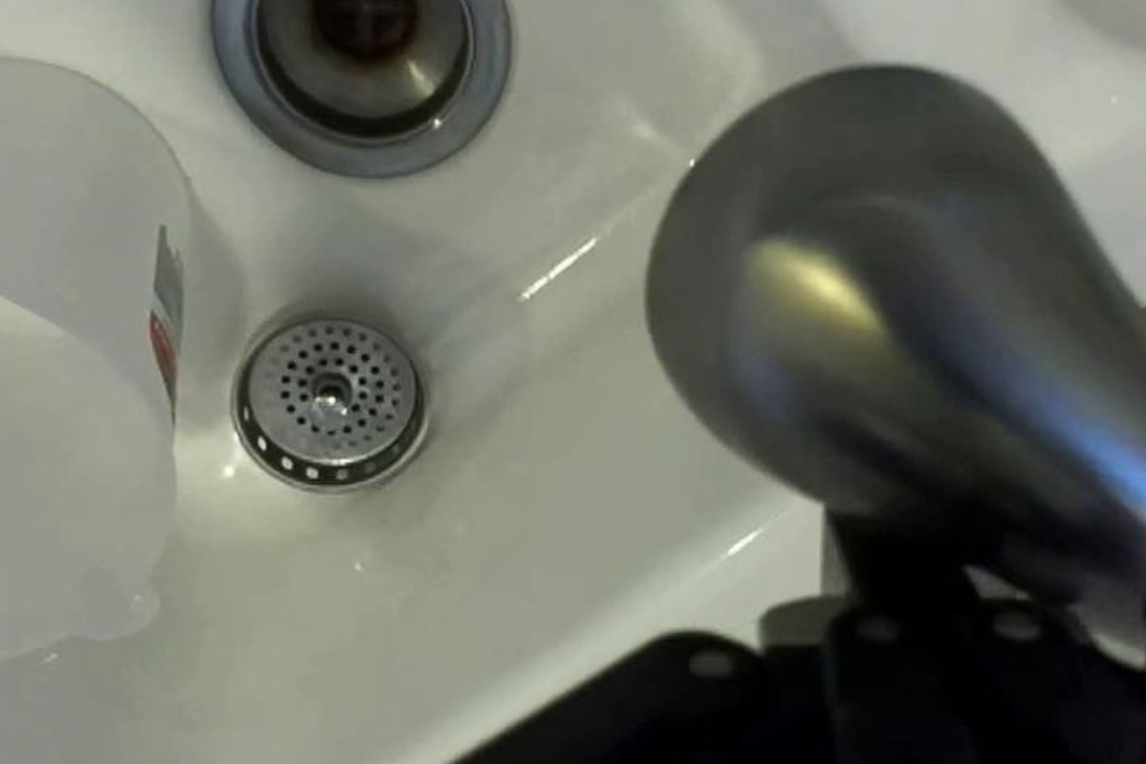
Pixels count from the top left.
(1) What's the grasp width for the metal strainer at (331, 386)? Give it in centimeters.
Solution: 8.0
